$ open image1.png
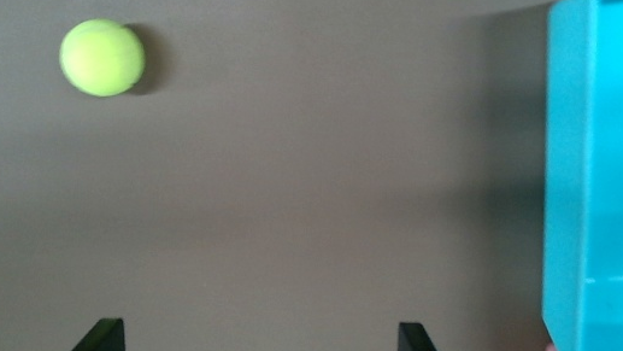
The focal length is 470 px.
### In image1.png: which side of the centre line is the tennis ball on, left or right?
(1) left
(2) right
1

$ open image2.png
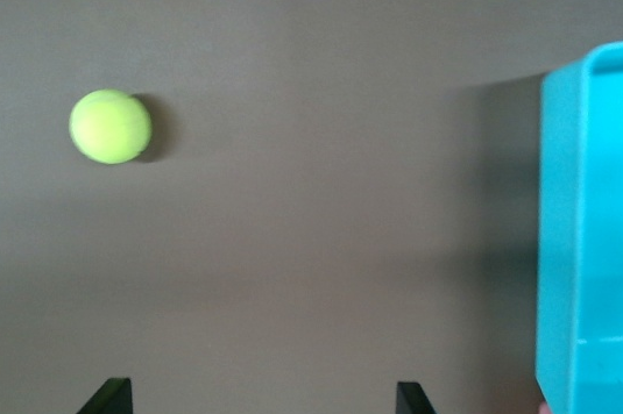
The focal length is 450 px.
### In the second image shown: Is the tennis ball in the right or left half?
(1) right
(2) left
2

